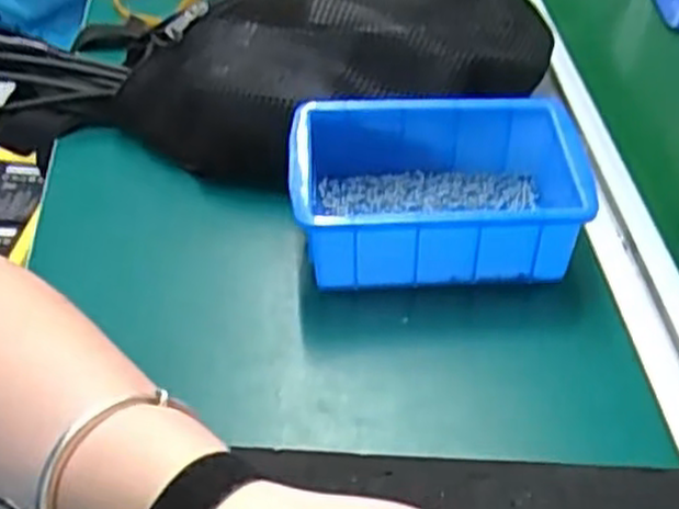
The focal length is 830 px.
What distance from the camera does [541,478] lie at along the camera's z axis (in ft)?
1.10

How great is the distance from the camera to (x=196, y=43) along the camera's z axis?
48.0 cm

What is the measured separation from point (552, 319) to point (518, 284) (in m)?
0.03

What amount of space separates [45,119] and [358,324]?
0.765 feet

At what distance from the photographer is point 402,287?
426 millimetres

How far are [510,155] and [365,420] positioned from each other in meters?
0.18

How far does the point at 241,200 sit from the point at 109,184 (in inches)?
3.05

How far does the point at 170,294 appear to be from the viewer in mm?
433

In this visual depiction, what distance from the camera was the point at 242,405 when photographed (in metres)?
0.38

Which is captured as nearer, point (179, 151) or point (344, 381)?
point (344, 381)

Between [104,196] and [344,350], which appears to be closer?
[344,350]

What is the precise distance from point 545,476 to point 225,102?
0.886 ft

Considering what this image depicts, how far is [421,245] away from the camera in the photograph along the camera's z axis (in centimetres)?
39.6

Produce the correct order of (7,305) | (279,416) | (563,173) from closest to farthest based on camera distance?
(7,305) < (279,416) < (563,173)

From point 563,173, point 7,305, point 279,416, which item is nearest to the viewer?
point 7,305

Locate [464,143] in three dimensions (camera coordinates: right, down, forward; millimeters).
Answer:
(71, -62, 462)

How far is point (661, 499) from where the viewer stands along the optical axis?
327 mm

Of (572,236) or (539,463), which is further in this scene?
(572,236)

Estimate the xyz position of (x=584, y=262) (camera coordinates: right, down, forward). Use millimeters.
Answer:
(129, 4, 423)

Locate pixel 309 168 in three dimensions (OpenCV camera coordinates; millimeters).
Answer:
(-15, -47, 469)

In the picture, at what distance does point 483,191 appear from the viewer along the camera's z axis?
0.47m

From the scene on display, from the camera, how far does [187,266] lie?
1.468ft

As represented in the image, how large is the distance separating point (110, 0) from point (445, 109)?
0.991 ft
